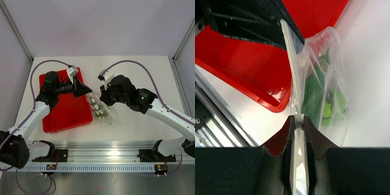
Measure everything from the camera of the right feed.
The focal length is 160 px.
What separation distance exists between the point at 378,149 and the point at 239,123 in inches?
17.11

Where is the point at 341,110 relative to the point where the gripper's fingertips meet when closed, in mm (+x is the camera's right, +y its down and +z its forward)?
(112, 11, 231)

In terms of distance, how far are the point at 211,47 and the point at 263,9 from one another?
14.69 inches

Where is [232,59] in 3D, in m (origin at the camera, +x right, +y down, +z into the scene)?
(-0.166, -0.108, 0.454)

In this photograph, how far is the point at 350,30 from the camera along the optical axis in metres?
0.41

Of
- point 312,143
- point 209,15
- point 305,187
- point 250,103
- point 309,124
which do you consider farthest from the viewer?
point 250,103

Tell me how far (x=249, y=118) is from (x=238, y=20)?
0.32 meters

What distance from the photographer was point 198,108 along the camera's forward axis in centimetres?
44.8

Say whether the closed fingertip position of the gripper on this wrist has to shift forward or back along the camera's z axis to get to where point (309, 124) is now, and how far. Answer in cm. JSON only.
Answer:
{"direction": "back", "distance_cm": 3.1}

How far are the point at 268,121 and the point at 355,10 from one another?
1.228 ft

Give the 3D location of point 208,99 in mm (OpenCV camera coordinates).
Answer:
(-238, 5, 461)

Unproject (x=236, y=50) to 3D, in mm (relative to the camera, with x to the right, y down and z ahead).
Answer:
(-158, -131, 456)

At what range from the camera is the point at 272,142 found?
87 mm

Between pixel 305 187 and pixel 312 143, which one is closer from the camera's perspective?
pixel 312 143

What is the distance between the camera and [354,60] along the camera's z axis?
0.40m

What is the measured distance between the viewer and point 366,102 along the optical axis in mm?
383

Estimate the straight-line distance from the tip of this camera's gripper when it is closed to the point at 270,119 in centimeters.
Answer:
28.0

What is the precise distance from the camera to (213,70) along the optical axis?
0.38 m

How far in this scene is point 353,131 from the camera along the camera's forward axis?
1.245ft

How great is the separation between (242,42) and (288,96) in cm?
23.3

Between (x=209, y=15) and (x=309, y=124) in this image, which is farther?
(x=209, y=15)

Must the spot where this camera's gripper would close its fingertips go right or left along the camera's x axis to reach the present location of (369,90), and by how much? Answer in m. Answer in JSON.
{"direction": "right", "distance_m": 0.185}

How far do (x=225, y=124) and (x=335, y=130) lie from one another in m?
0.29

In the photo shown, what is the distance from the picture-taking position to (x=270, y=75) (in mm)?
430

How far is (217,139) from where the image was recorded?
1.434 ft

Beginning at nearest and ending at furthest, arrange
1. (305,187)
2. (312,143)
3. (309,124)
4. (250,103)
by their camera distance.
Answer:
1. (312,143)
2. (309,124)
3. (305,187)
4. (250,103)

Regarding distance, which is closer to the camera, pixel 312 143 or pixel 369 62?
pixel 312 143
